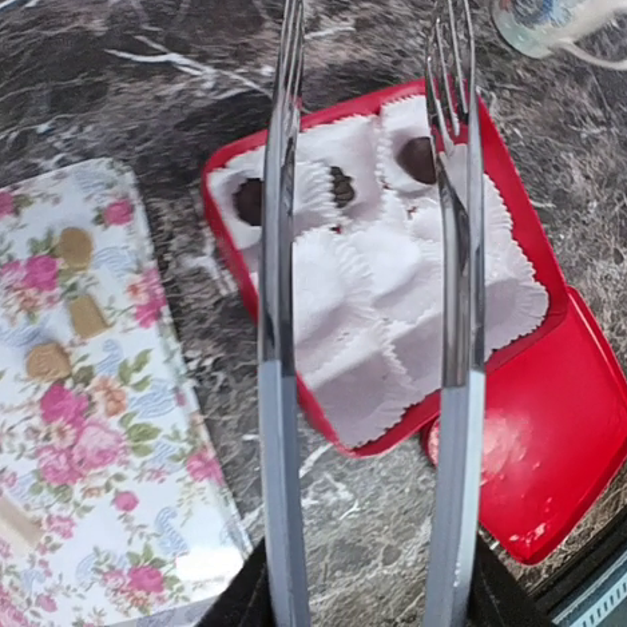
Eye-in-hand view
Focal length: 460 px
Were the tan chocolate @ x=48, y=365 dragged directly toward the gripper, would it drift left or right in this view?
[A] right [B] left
A
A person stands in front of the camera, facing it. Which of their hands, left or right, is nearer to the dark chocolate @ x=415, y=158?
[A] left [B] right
A
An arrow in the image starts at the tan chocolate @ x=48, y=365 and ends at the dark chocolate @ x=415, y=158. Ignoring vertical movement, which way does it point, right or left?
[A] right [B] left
A
